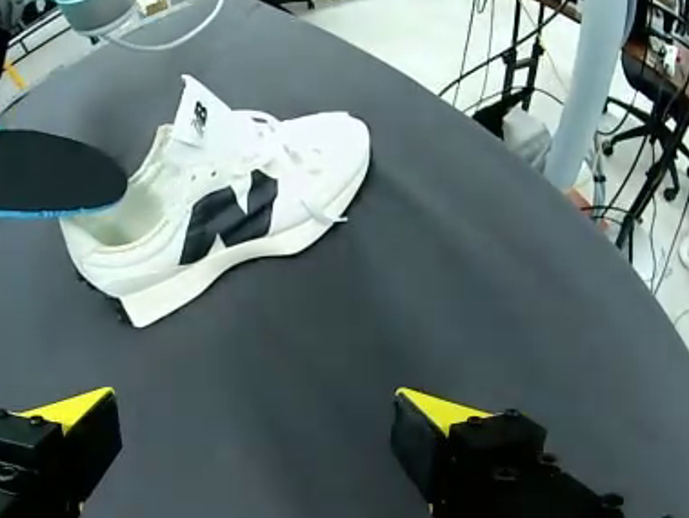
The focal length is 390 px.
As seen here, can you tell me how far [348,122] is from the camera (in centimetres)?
34.6

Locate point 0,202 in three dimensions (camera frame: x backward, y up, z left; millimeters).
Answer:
(-154, 33, 195)

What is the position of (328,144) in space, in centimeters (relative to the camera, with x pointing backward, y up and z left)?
(-32.5, 9.9, 1.2)

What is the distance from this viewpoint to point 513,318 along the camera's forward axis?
287mm

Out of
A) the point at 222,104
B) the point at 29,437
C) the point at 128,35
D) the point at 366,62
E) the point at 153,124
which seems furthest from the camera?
the point at 128,35

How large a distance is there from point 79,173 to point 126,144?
29.7 cm

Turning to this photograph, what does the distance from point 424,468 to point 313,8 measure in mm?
3135

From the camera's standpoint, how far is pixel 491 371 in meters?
0.27

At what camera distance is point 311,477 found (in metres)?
0.23

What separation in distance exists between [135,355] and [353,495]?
0.21m

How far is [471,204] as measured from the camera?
35.3 centimetres

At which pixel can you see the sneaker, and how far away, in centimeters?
[226,197], 27.8 centimeters

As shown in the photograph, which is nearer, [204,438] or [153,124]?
[204,438]

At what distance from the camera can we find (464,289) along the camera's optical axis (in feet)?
1.00

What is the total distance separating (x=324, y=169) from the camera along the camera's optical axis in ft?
1.04

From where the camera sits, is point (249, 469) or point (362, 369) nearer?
point (249, 469)

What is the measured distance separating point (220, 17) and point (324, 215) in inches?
26.75

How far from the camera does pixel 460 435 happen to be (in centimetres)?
8.0
